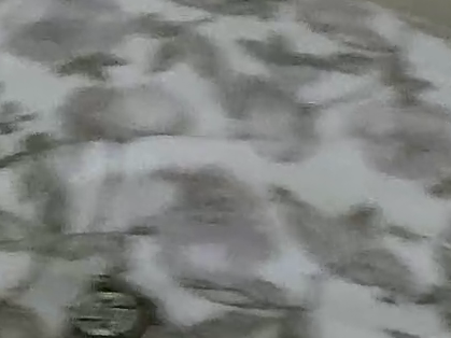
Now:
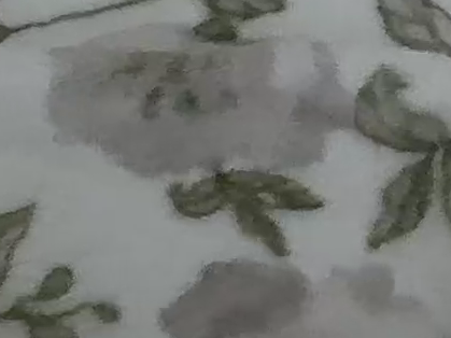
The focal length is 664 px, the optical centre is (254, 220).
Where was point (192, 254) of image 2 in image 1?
out of view
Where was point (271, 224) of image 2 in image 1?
out of view
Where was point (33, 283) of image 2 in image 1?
out of view
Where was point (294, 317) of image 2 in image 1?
out of view
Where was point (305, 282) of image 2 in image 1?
out of view
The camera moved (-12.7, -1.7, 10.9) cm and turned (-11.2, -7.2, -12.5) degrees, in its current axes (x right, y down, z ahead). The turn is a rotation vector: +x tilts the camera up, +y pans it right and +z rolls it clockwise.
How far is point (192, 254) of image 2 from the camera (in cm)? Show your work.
In image 1: out of view, so can't triangulate
Depth ≈ 15.8 cm
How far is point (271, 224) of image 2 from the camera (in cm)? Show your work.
In image 1: out of view, so can't triangulate
Depth ≈ 16.3 cm
